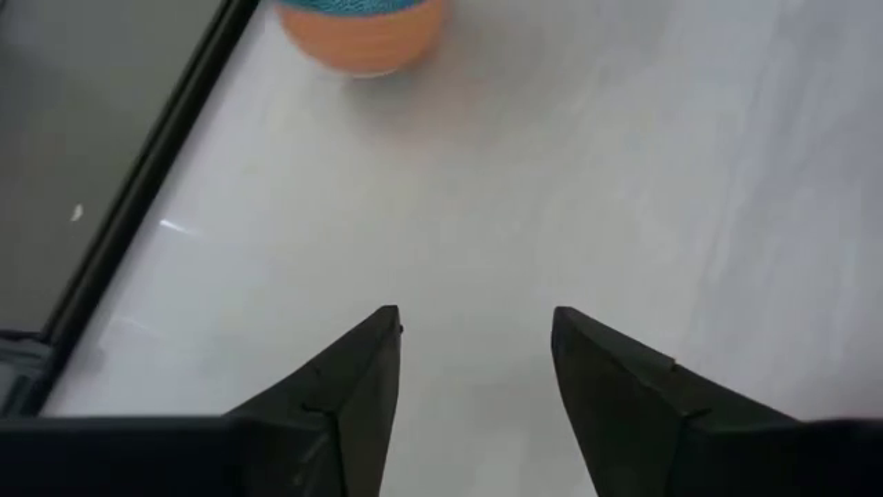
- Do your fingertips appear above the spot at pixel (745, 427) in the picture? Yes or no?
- yes
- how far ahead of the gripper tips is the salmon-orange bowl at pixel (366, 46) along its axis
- 0.206 meters
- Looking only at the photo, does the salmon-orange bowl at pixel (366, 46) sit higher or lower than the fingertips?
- higher
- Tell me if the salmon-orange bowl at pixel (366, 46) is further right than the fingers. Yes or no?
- no
